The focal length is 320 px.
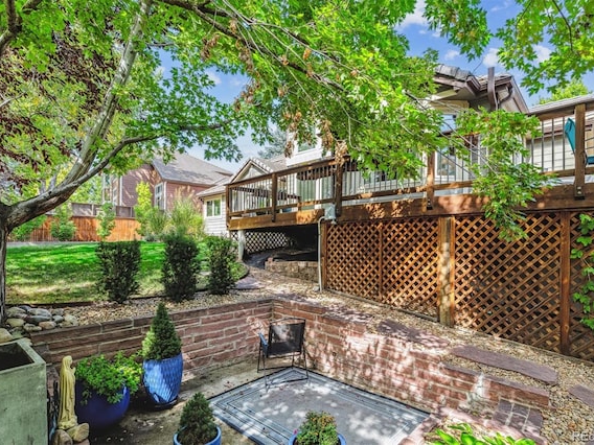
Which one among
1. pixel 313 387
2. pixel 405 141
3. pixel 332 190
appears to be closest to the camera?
pixel 405 141

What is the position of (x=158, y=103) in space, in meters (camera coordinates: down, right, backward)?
(-1.96, -2.28, -5.27)

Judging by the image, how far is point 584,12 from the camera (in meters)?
2.61

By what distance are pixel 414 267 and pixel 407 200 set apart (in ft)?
4.12

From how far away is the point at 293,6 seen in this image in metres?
4.23

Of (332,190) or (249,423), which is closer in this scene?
(249,423)

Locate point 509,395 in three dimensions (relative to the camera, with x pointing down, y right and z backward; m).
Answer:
(1.85, 2.27, -3.31)

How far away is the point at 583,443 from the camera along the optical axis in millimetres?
2509

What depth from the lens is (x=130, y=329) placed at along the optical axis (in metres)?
4.50

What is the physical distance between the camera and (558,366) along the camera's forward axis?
13.0 feet

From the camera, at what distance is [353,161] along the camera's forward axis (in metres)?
7.11

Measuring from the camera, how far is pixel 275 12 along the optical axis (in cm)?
315

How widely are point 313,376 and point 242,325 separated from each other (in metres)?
1.53

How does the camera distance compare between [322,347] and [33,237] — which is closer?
[322,347]

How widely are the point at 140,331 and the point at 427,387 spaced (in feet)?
13.1

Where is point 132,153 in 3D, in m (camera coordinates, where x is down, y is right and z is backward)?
(-1.13, -2.67, -5.20)

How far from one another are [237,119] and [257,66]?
276 centimetres

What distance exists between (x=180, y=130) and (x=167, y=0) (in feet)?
7.95

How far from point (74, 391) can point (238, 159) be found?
4.70 meters

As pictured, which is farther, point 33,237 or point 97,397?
point 33,237

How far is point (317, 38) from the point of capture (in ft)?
9.18

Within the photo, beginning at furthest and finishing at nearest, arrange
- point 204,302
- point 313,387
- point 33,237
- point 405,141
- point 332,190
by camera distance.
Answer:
1. point 33,237
2. point 332,190
3. point 204,302
4. point 313,387
5. point 405,141

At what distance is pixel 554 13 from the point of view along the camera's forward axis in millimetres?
2868
